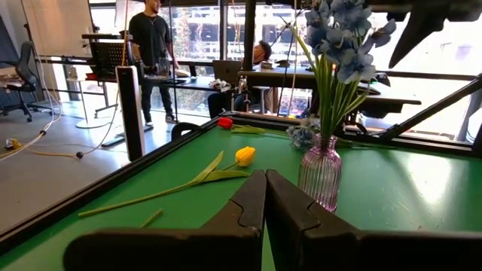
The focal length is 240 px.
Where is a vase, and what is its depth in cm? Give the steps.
Location: (320, 166)
Opposite edges: (300, 170), (340, 175)
Apparent size = √((340 - 300)² + (175 - 170)²) = 40 px
Actual size ≈ 5.7 cm
Depth = focal length × actual size / apparent size = 240 × 5.7 / 40 = 34.2 cm
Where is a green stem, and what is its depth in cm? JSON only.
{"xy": [158, 214], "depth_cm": 36.5}
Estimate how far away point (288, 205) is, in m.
0.071
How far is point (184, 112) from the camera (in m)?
3.381
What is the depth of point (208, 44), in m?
3.259
